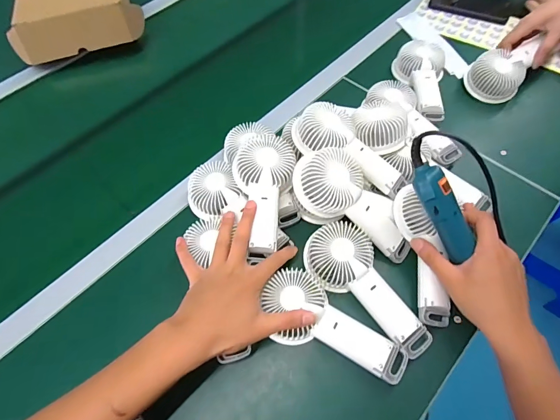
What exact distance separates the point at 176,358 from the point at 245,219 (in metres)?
0.173

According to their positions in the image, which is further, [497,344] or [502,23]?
[502,23]

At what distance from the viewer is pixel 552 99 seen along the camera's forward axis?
1.915 ft

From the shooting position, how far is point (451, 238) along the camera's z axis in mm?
387

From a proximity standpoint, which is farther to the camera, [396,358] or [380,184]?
[380,184]

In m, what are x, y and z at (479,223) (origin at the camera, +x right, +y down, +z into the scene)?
(0.230, 0.016, 0.389)

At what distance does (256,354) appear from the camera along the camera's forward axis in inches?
15.71

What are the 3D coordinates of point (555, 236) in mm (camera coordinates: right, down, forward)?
(1021, 98, 1252)

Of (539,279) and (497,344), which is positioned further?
(539,279)

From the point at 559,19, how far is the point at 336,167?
18.24 inches

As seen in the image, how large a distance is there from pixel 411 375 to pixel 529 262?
0.929 metres

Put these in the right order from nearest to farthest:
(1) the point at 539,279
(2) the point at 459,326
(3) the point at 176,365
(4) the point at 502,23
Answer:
(3) the point at 176,365, (2) the point at 459,326, (4) the point at 502,23, (1) the point at 539,279

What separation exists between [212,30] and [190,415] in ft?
3.182

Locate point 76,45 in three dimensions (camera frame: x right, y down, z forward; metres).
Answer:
(-0.396, -0.321, 0.658)

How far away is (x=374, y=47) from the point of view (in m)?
0.664

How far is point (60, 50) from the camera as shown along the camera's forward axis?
65.8 centimetres

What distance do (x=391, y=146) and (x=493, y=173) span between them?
0.588 ft

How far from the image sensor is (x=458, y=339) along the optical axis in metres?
0.407

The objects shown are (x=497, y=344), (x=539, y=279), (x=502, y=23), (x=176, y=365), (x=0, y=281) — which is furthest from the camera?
(x=539, y=279)

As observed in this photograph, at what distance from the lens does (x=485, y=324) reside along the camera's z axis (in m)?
0.355

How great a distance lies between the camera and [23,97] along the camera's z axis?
675 mm

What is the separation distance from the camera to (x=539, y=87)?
595mm

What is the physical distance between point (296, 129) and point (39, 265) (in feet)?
1.907
